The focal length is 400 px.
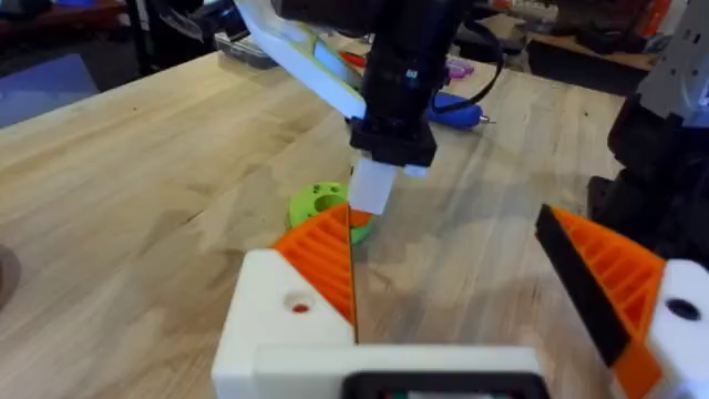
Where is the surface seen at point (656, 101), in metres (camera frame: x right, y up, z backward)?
(0.272, 0.091, -0.360)

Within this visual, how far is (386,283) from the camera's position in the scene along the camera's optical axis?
0.374 m

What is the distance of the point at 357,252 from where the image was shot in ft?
1.316

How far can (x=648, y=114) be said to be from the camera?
372 mm

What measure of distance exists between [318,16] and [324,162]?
0.868 ft

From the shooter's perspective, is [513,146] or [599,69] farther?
[599,69]

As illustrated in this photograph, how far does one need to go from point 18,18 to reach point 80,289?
3.893 feet

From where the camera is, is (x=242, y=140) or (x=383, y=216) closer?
(x=383, y=216)

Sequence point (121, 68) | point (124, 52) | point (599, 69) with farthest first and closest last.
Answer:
point (124, 52) → point (121, 68) → point (599, 69)

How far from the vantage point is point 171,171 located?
0.476 m

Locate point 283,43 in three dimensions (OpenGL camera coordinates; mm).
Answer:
(-46, 109, -275)

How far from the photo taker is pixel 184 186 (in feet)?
1.497

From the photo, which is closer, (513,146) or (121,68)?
(513,146)

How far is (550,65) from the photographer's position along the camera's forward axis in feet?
5.036

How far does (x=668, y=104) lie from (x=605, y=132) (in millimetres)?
380

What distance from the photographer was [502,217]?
472 mm

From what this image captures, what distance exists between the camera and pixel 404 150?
30.2cm

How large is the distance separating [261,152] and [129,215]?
0.180 meters

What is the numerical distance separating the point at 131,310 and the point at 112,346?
3.1cm

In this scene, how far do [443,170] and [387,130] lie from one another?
0.259m

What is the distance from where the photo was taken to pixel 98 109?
57.3cm

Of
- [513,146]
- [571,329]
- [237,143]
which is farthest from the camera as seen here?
[513,146]

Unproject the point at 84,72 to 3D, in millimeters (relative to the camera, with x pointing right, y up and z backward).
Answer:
(-960, 471, -1452)
